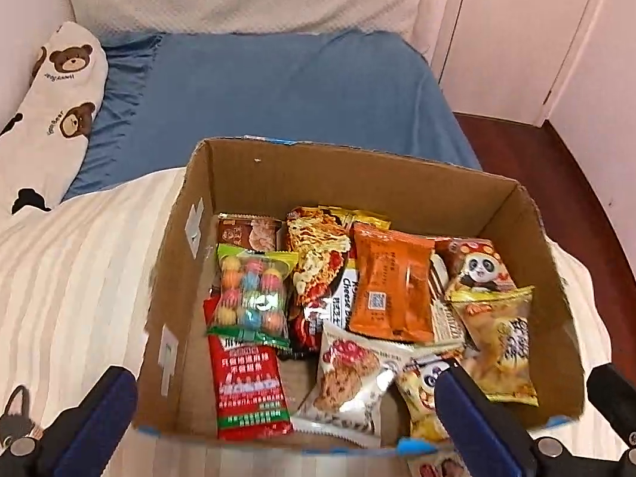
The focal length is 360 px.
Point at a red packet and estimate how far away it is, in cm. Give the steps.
Pixel: (249, 387)
Endpoints: (215, 389), (281, 382)
Size in the image = √((281 − 215)² + (389 − 382)²) = 66 px
Real size ≈ 5.9 cm
Depth = focal length × real size / size in the image = 360 × 5.9 / 66 = 32.2 cm
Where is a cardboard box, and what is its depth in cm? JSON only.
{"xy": [408, 178], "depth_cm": 35.2}
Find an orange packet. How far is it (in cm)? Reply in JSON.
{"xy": [392, 292], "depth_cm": 31.7}
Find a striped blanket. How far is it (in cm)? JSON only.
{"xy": [43, 298], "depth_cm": 33.6}
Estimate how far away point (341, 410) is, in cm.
28.1
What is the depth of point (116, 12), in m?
1.225
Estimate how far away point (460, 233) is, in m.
0.413
